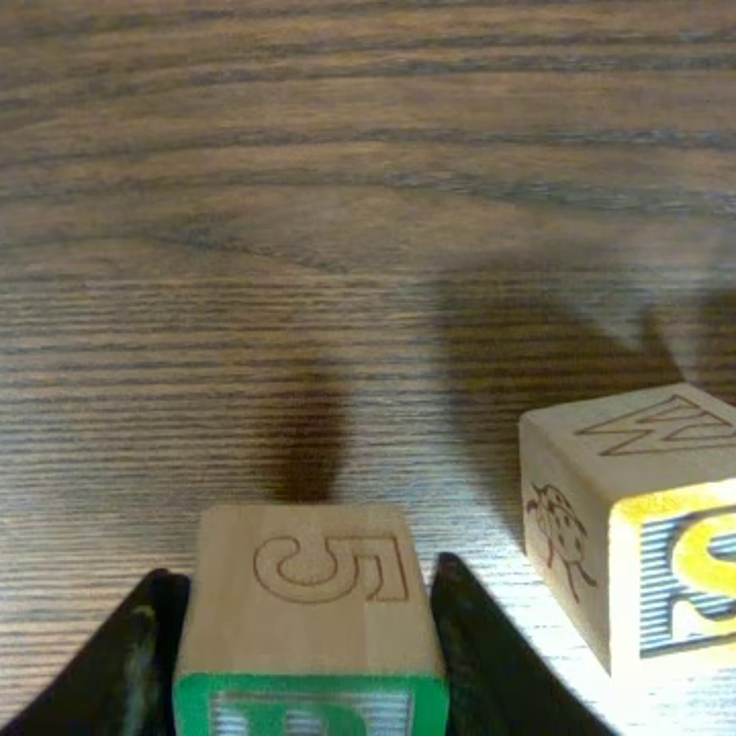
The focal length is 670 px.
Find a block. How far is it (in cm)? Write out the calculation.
Pixel: (311, 647)
Opposite edges: (187, 620), (432, 620)
Span in the image = 432 - 187 = 245 px
Actual span ≈ 3.0 cm
Depth = focal length * actual span / span in the image = 670 * 3.0 / 245 = 8.2 cm
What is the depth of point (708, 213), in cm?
10.4
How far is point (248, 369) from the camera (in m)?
0.108
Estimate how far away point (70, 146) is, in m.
0.097
